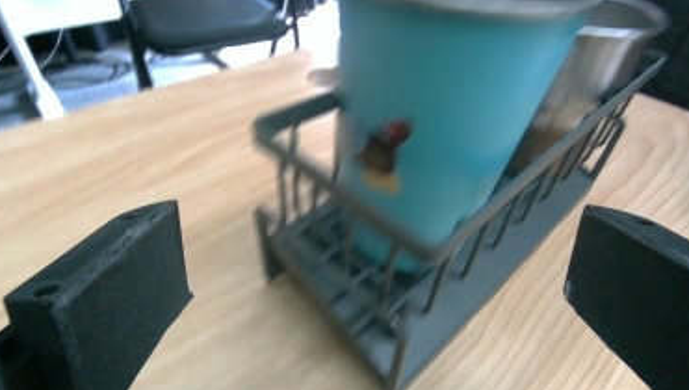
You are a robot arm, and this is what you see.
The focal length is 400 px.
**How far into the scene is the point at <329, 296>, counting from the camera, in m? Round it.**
0.19 m

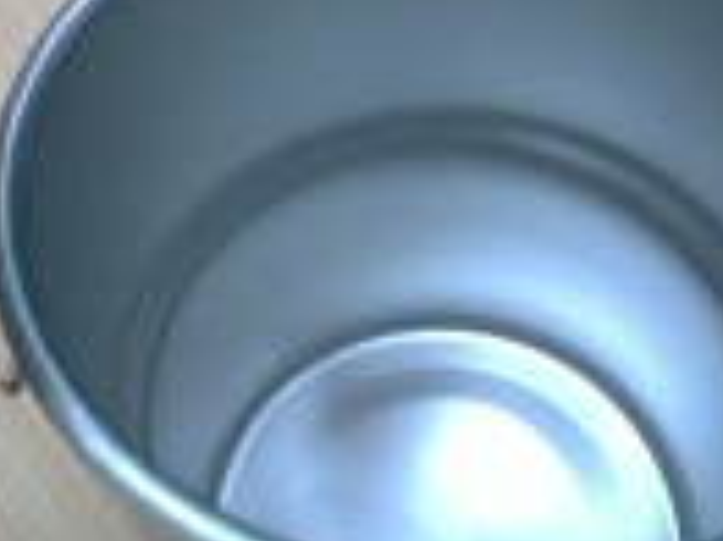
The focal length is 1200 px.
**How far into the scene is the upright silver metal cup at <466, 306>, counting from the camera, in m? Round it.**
0.16 m

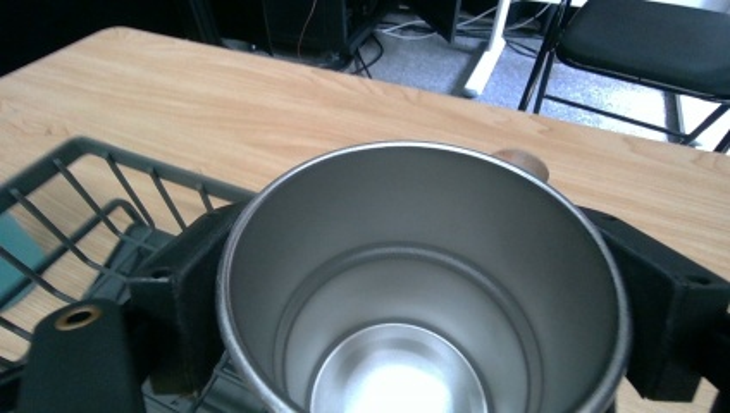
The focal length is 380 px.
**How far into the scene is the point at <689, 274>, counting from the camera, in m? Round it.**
0.06 m

